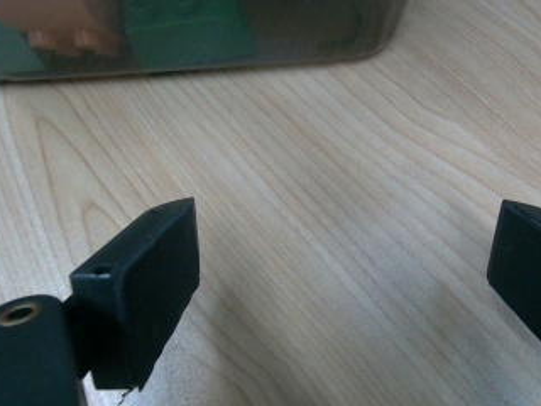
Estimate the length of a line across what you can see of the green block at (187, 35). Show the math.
True size ≈ 4.6 cm
Opposite edges: (127, 35), (251, 35)
Size in pixels = 251 - 127 = 124 px
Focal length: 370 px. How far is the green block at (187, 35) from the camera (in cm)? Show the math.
Depth = focal length * true size / size in pixels = 370 * 4.6 / 124 = 13.7 cm
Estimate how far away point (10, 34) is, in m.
0.131
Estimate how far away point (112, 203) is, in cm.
12.5
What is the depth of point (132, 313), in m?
0.063
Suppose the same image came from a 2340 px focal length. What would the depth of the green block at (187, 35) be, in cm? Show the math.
Depth = focal length * true size / size in pixels = 2340 * 4.6 / 124 = 86.8 cm
